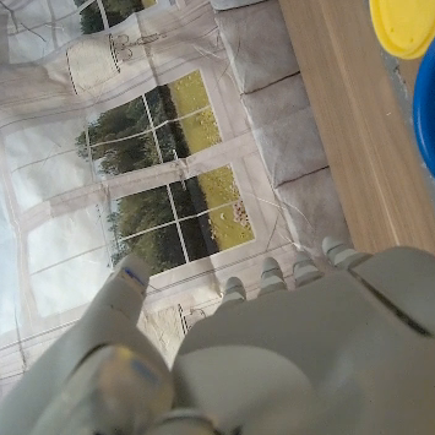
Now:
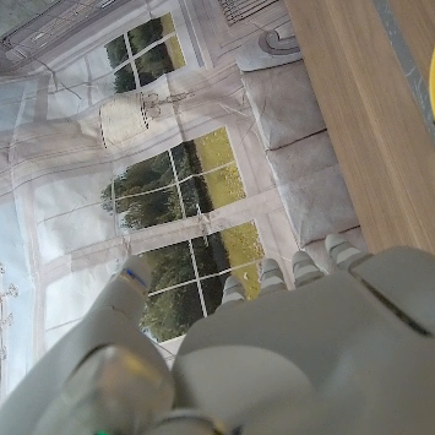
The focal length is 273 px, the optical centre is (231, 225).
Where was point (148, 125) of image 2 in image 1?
[120, 69]
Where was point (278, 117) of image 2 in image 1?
[253, 59]
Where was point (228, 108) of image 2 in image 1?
[202, 50]
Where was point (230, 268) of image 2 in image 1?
[208, 210]
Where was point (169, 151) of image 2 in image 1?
[143, 96]
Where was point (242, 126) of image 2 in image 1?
[216, 69]
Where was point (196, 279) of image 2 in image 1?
[175, 221]
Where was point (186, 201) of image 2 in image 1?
[163, 147]
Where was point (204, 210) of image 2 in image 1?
[180, 155]
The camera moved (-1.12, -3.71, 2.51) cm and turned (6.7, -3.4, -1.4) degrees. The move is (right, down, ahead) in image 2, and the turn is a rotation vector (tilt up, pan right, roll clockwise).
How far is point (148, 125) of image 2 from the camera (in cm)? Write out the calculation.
Same point in image 1: (120, 69)
Lens distortion: small, but non-square pixels can throw off triangulation
Estimated depth ≈ 58.8 cm
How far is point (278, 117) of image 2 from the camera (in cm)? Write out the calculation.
Same point in image 1: (253, 59)
Lens distortion: small, but non-square pixels can throw off triangulation
Estimated depth ≈ 54.0 cm
